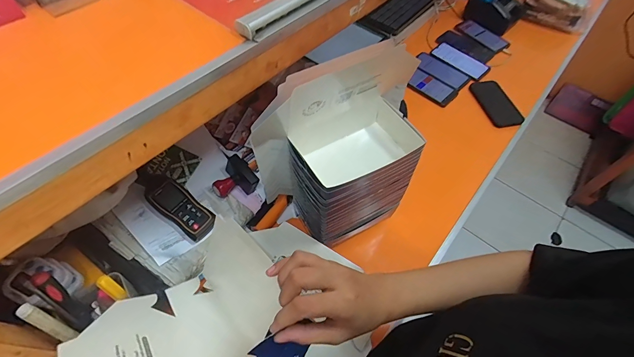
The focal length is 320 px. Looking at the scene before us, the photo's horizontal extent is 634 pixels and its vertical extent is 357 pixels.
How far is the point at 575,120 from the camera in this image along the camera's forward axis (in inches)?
74.28

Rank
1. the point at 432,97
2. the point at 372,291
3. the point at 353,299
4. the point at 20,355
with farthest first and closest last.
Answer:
the point at 432,97 → the point at 20,355 → the point at 372,291 → the point at 353,299

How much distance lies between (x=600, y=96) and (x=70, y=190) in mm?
2489

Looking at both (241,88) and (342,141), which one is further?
(342,141)

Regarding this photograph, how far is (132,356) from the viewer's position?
1.170ft

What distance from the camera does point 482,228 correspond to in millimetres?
1678

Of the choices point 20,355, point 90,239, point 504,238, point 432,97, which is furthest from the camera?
point 504,238

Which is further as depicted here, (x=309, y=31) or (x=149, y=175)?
(x=149, y=175)

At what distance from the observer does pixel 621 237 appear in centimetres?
149.7

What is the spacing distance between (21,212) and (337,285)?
29.2cm

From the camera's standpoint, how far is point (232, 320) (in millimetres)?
426

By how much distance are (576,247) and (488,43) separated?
1.222 metres

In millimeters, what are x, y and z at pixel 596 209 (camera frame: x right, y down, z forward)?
(1328, 147, 1505)

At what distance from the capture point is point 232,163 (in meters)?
0.652

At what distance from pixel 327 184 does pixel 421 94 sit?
1.521ft

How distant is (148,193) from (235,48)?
1.095 feet

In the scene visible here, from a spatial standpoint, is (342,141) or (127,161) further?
(342,141)

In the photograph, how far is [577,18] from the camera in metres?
0.998

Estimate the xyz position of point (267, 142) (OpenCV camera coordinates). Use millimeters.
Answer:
(-71, -53, 461)

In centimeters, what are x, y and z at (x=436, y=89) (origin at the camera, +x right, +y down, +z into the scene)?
(33.5, -25.1, 89.1)

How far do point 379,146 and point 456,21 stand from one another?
0.770 m

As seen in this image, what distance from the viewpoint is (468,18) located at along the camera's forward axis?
3.426 ft

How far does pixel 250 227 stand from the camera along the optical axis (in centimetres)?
61.2
